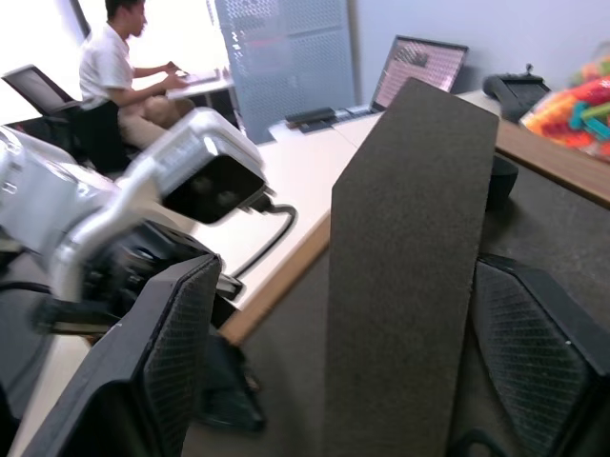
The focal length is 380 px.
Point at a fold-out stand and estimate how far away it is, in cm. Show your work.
Position in the image: (404, 275)
Opposite edges: (330, 261), (471, 283)
Span in the image = sqrt((471 - 330)**2 + (283 - 261)**2) = 143 px
Real span ~ 3.5 cm
Depth = focal length * real span / span in the image = 380 * 3.5 / 143 = 9.3 cm
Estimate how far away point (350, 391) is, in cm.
8.9
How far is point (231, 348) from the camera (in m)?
0.13
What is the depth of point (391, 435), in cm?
8.7
